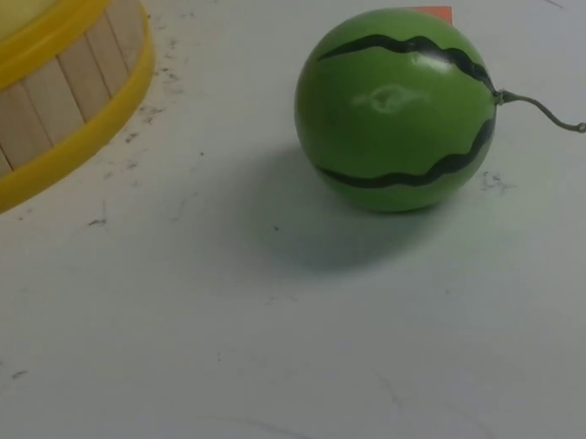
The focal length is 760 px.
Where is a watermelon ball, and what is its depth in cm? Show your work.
Location: (394, 111)
Edge pixels: (382, 9), (466, 181)
Apparent size = √((466 − 382)² + (181 − 9)²) = 191 px
Actual size ≈ 6.9 cm
Distance = focal length × actual size ÷ apparent size = 760 × 6.9 ÷ 191 = 27.5 cm
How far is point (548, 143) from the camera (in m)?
0.328
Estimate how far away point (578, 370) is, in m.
0.244
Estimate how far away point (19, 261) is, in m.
0.300
